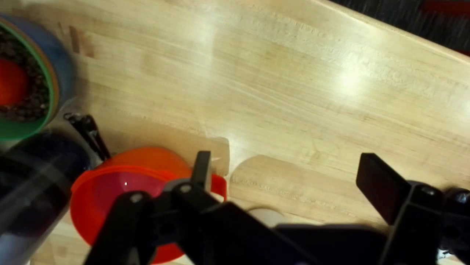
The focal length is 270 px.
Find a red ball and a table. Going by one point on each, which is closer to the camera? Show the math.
Red ball: at (13, 82), depth ≈ 24.8 cm
Table: at (278, 92), depth ≈ 30.1 cm
Compare the depths: 24.8 < 30.1
Closer: red ball
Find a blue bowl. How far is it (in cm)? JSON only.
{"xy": [65, 69], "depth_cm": 26.9}
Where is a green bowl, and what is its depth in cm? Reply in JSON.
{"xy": [16, 129], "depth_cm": 27.6}
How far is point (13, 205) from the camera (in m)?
0.240
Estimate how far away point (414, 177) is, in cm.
35.0
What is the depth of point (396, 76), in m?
0.292
